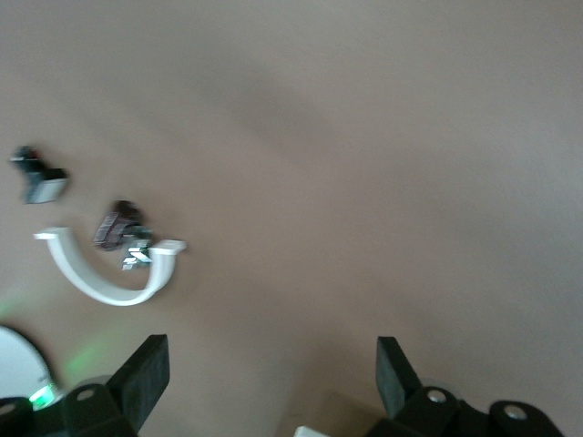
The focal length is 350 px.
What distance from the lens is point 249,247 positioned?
38.4 centimetres

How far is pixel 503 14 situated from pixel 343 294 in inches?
10.82

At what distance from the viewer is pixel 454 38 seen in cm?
26.5

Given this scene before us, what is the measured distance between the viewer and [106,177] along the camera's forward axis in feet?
1.318

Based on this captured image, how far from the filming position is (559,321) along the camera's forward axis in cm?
32.2

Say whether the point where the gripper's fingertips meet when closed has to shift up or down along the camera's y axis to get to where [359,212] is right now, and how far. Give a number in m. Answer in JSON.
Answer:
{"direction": "up", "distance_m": 0.072}

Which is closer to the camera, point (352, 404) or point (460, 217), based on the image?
point (460, 217)

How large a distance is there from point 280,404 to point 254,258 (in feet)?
0.704

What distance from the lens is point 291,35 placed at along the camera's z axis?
0.967ft

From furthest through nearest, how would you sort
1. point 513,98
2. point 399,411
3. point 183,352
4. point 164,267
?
point 183,352, point 164,267, point 513,98, point 399,411

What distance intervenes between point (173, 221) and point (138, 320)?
17.2cm

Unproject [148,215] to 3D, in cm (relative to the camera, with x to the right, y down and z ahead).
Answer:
(-16.7, -0.8, 40.5)

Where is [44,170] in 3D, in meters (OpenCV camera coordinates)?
(-0.296, -0.061, 0.413)

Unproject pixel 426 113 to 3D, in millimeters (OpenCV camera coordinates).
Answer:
(109, -90, 289)

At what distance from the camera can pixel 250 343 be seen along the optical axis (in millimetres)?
434

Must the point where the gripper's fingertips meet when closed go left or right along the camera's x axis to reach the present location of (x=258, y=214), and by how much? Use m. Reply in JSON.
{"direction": "left", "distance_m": 0.027}

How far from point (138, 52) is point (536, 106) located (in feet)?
1.147

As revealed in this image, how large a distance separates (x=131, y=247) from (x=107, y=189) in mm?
73

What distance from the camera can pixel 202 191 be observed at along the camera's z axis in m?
0.374

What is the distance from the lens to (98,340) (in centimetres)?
51.5

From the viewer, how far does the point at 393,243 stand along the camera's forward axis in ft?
1.106

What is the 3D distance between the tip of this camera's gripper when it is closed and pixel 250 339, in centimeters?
28.3

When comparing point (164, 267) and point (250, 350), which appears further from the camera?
point (250, 350)

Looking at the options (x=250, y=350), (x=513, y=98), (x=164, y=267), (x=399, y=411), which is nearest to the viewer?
(x=399, y=411)

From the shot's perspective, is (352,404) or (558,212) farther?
(352,404)

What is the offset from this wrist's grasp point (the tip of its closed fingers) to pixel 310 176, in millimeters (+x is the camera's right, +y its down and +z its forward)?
(25, -106, 172)

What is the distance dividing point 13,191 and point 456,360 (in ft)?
1.869
